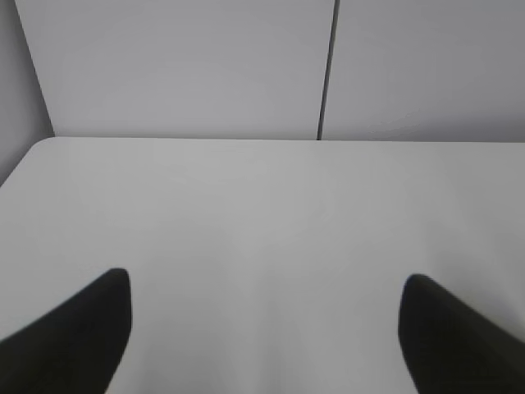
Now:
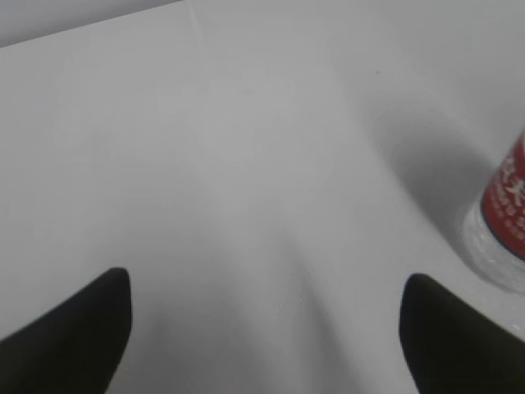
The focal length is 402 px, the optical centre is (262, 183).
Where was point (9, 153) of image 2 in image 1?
[183, 216]
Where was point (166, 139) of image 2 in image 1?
[290, 239]
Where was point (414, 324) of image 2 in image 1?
on the gripper
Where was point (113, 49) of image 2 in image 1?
[263, 164]
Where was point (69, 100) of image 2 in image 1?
[228, 191]
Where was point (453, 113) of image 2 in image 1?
[509, 290]
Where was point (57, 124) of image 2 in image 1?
[217, 206]
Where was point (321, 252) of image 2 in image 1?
[388, 358]
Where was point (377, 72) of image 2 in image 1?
[456, 240]
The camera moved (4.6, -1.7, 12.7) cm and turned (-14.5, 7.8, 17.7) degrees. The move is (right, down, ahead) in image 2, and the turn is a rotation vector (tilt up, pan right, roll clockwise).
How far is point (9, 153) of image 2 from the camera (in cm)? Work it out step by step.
Same point in image 1: (183, 216)
Lens distortion: small
Corrected for the turn = (183, 216) rotated by (14.5, -7.8, -17.7) degrees = (123, 147)
Disparity in x = 123 - 9 = 114 px
Pixels from centre = 123 - 262 = -139 px
Depth = (focal length * move right - pixels from centre * move ahead) / disparity = (402 * 4.6 - (-139) * 12.7) / 114 = (1849.2 - (-1765.3)) / 114 = 3614.5 / 114 = 31.7 cm
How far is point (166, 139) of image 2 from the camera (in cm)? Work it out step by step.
Same point in image 1: (290, 239)
Lens distortion: small
Corrected for the turn = (290, 239) rotated by (14.5, -7.8, -17.7) degrees = (236, 135)
Disparity in x = 236 - 166 = 70 px
Pixels from centre = 236 - 262 = -26 px
Depth = (focal length * move right - pixels from centre * move ahead) / disparity = (402 * 4.6 - (-26) * 12.7) / 70 = (1849.2 - (-330.2)) / 70 = 2179.4 / 70 = 31.1 cm
